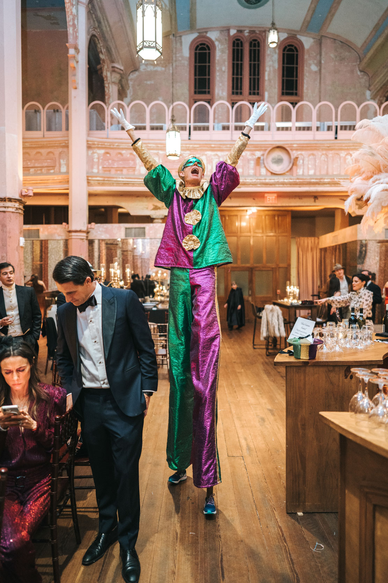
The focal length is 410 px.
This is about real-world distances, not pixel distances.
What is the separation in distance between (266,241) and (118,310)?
11.3 metres

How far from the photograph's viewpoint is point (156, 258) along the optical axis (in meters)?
2.67

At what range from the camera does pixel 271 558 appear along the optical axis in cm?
210

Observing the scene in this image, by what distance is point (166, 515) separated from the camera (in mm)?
2506

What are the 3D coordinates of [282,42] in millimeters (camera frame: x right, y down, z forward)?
(2783, -7806, 12930)

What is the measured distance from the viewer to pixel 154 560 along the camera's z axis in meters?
2.11

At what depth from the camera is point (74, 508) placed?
2223 millimetres

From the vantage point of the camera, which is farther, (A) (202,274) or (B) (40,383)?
(A) (202,274)

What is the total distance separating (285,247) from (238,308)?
305 centimetres

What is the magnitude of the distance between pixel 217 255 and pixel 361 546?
1.64 metres

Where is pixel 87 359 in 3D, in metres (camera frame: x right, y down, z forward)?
(-0.51, 0.33, 1.98)

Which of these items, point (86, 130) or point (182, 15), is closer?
point (86, 130)

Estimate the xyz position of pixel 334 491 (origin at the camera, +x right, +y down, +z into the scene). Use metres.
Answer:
(0.86, 1.22, 2.52)

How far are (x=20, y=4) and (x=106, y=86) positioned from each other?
584 cm

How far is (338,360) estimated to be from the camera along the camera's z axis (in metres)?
2.50

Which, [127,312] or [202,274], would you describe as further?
[202,274]

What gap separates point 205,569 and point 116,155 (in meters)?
9.25

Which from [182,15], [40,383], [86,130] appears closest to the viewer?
[40,383]

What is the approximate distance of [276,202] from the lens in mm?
10727

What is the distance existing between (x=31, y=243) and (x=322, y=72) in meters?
10.2

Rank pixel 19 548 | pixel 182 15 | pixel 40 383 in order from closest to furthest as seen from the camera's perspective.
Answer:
1. pixel 19 548
2. pixel 40 383
3. pixel 182 15

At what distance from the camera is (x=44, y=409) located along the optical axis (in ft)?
6.57

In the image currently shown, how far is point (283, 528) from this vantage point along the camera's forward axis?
2.35 m
